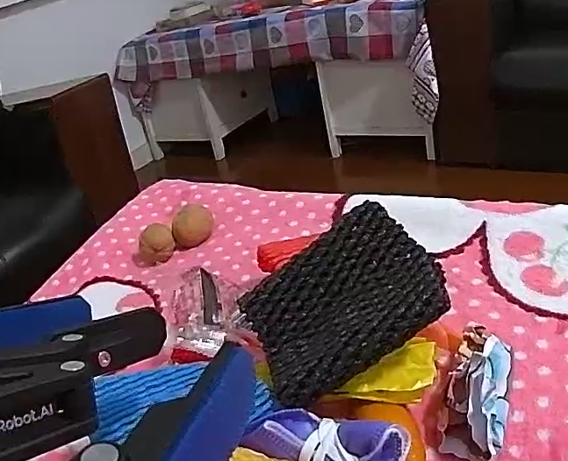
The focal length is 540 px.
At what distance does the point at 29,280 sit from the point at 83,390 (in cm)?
104.4

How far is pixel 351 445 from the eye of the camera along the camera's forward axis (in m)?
0.216

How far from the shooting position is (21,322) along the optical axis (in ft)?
0.676

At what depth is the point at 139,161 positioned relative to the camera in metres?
2.303

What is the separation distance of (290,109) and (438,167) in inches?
36.21

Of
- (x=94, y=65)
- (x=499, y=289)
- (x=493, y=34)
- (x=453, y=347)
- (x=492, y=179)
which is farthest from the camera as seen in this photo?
(x=94, y=65)

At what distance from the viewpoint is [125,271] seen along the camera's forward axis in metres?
0.453

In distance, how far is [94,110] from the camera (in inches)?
47.12

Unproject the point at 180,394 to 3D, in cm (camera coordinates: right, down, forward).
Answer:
(-5.2, 7.6, 24.5)

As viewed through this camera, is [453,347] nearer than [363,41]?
Yes

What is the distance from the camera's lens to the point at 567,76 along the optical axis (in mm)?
1249

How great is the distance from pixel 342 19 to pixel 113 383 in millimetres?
1525

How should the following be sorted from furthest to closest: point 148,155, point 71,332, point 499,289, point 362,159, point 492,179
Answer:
point 148,155 > point 362,159 > point 492,179 > point 499,289 > point 71,332

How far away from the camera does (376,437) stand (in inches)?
8.11

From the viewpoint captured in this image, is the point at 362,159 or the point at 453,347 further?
the point at 362,159

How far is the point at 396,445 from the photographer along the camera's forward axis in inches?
8.22

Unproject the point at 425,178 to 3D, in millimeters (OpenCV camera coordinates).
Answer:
(426, -158, 1593)

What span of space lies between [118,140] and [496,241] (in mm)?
1088

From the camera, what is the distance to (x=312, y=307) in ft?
0.897

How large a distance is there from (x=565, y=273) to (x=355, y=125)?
154.2 centimetres

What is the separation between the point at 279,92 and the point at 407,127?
0.844m

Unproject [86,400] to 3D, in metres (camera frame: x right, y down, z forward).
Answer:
(-0.055, 0.044, 0.134)

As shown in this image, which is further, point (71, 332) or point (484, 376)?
point (484, 376)
